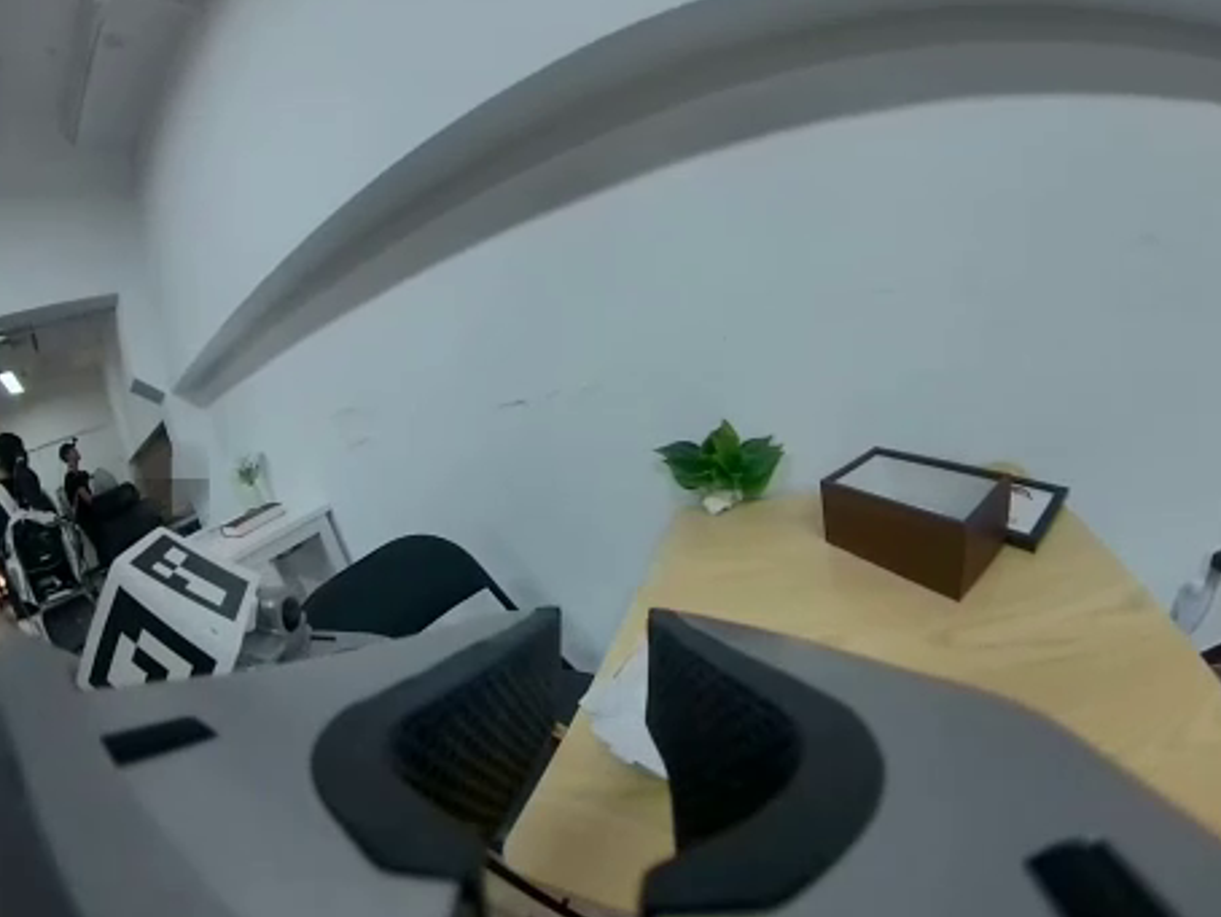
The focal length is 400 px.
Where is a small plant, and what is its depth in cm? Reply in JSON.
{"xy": [730, 469], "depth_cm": 67.4}
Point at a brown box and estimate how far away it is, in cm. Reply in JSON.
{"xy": [937, 531], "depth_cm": 34.9}
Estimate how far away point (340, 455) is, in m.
1.228
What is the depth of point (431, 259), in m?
0.862
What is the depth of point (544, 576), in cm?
98.5
